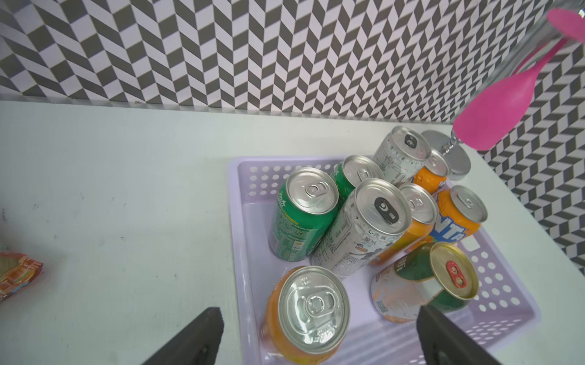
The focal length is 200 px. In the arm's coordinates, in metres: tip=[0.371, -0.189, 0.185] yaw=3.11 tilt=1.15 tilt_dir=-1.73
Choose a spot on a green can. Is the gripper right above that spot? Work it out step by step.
Green can: at (305, 214)
Spot straight below the gripper: (286, 330)
Error right in the picture ≈ 0.011 m
Error up in the picture ≈ 0.087 m
Picture right, in the arm's axes = (cos(yaw), sin(yaw)) = (cos(3.11), sin(3.11)) = (-1.000, 0.032)
Picture up, in the arm's axes = (-sin(yaw), cos(yaw)) = (-0.032, -1.000)
Move = error right × picture right + error up × picture up = 0.011 × (-1.000, 0.032) + 0.087 × (-0.032, -1.000) = (-0.014, -0.087) m
New position = tip + move = (0.371, -0.189) + (-0.014, -0.087) = (0.357, -0.276) m
Distance to move = √((-0.014)² + (-0.087)²) = 0.088 m
Lined up (within 0.02 m)? 0.088 ≥ 0.02, so no
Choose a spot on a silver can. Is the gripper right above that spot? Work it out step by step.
Silver can: at (372, 221)
Spot straight below the gripper: (286, 330)
Error right in the picture ≈ 0.064 m
Error up in the picture ≈ 0.074 m
Picture right, in the arm's axes = (cos(yaw), sin(yaw)) = (cos(3.11), sin(3.11)) = (-1.000, 0.032)
Picture up, in the arm's axes = (-sin(yaw), cos(yaw)) = (-0.032, -1.000)
Move = error right × picture right + error up × picture up = 0.064 × (-1.000, 0.032) + 0.074 × (-0.032, -1.000) = (-0.066, -0.072) m
New position = tip + move = (0.371, -0.189) + (-0.066, -0.072) = (0.305, -0.261) m
Distance to move = √((-0.066)² + (-0.072)²) = 0.098 m
Lined up (within 0.02 m)? 0.098 ≥ 0.02, so no
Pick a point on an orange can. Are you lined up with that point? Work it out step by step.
Orange can: at (307, 307)
Spot straight below the gripper: (286, 330)
Error right in the picture ≈ 0.014 m
Error up in the picture ≈ 0.013 m
Picture right, in the arm's axes = (cos(yaw), sin(yaw)) = (cos(3.11), sin(3.11)) = (-1.000, 0.032)
Picture up, in the arm's axes = (-sin(yaw), cos(yaw)) = (-0.032, -1.000)
Move = error right × picture right + error up × picture up = 0.014 × (-1.000, 0.032) + 0.013 × (-0.032, -1.000) = (-0.014, -0.013) m
New position = tip + move = (0.371, -0.189) + (-0.014, -0.013) = (0.357, -0.202) m
Distance to move = √((-0.014)² + (-0.013)²) = 0.019 m
Lined up (within 0.02 m)? 0.019 < 0.02, so yes
